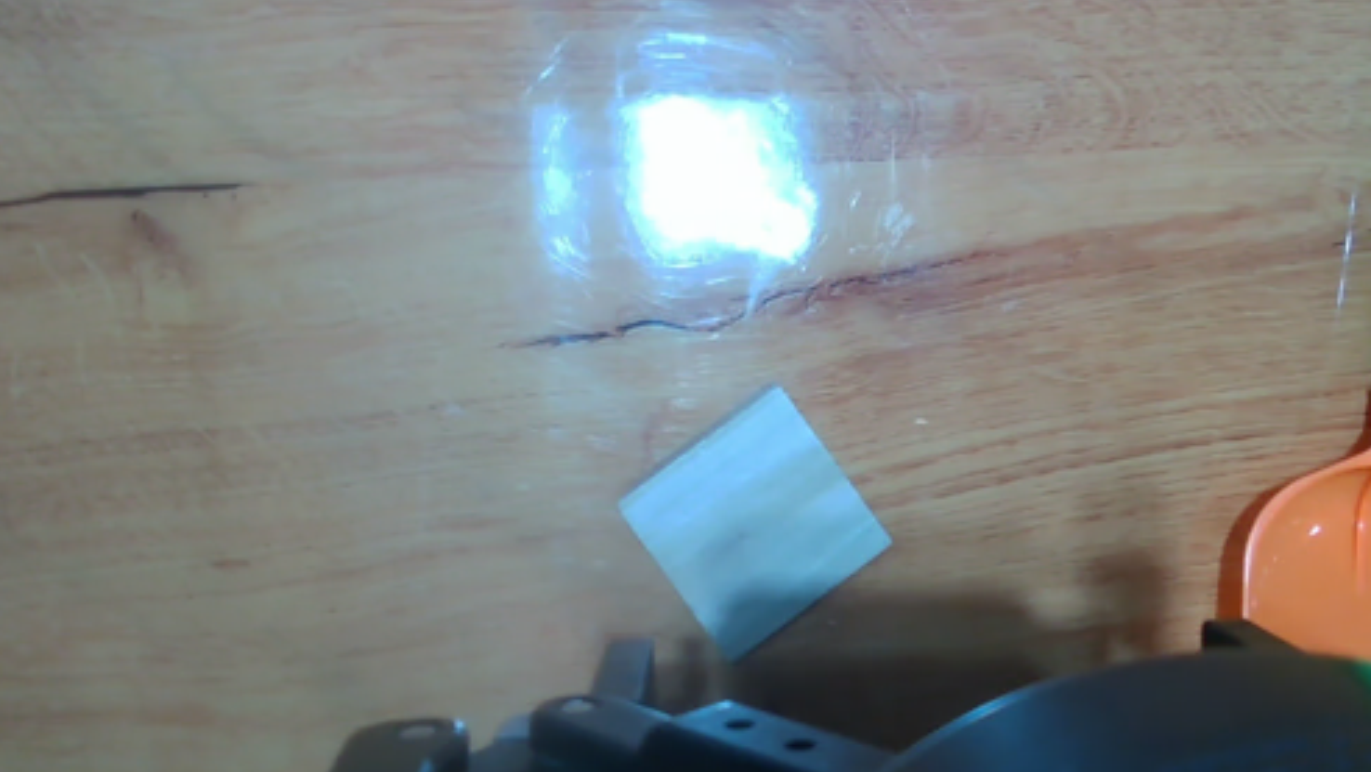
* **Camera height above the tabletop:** 42.6 cm.
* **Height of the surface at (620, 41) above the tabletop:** 0.0 cm.
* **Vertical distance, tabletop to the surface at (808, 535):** 5.9 cm.
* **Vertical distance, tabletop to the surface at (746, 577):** 5.9 cm.
